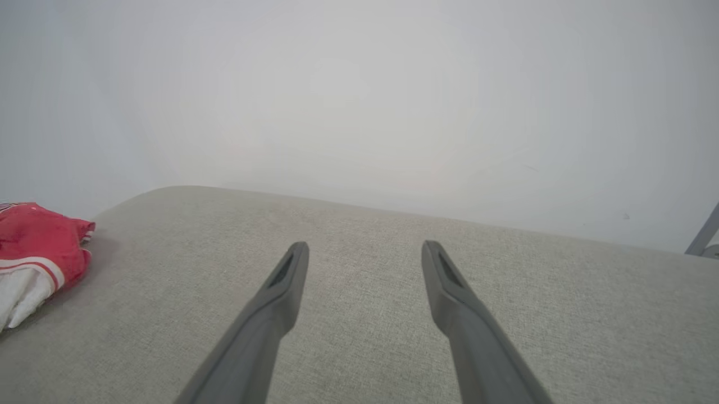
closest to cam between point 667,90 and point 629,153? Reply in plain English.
Going with point 667,90.
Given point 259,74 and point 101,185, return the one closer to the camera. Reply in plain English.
Closer: point 259,74
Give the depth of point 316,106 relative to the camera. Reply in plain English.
51.8cm.
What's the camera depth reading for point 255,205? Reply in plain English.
It's about 44.5cm away.
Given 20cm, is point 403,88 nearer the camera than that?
no
